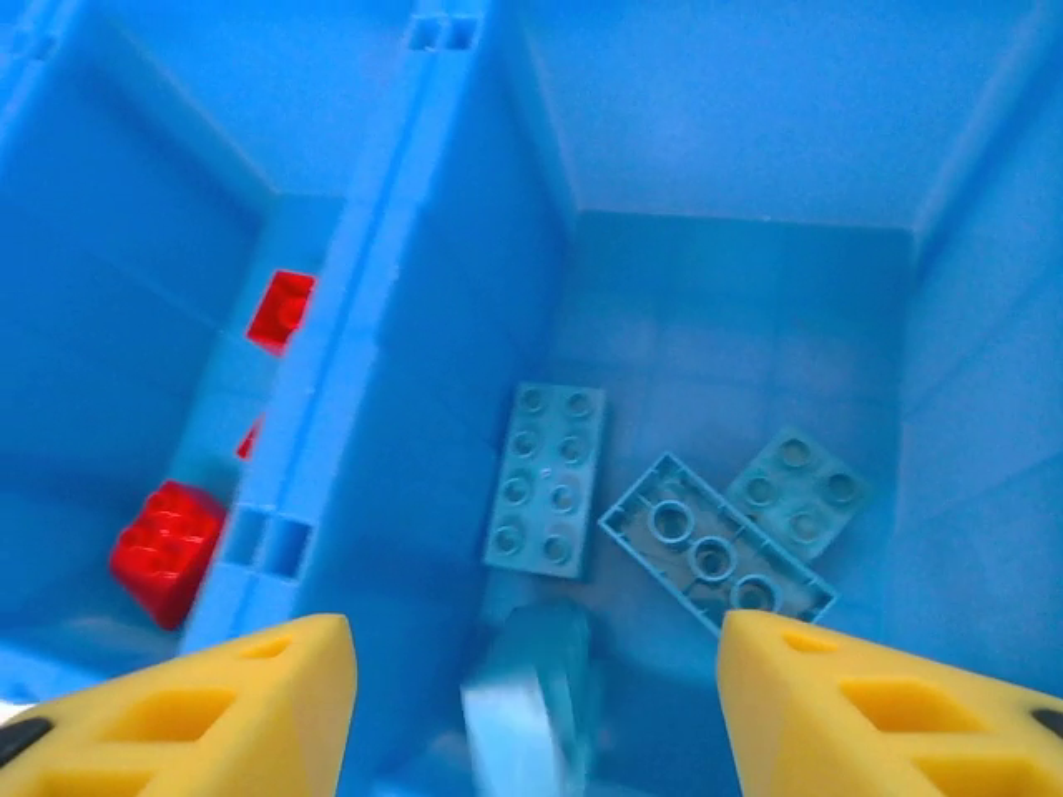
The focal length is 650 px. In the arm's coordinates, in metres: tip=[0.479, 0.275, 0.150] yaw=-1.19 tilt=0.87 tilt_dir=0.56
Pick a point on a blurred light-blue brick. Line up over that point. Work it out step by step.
Blurred light-blue brick: pixel (529, 716)
Where the gripper would land: (620, 658)
Gap right in the image ≈ -0.014 m
Gap up in the image ≈ -0.013 m
Image right, in the arm's axes = (cos(yaw), sin(yaw)) = (cos(-1.19), sin(-1.19)) = (0.372, -0.928)
Image up, in the arm's axes = (-sin(yaw), cos(yaw)) = (0.928, 0.372)
Move = gap right * image right + gap up * image up = -0.014 * (0.372, -0.928) + (-0.013) * (0.928, 0.372) = (-0.017, 0.008) m
New position = tip + move = (0.479, 0.275) + (-0.017, 0.008) = (0.462, 0.283) m
Distance to move = sqrt((-0.017)^2 + 0.008^2) = 0.019 m
Lined up before the move (within 0.02 m)? 0.019 < 0.02, so yes
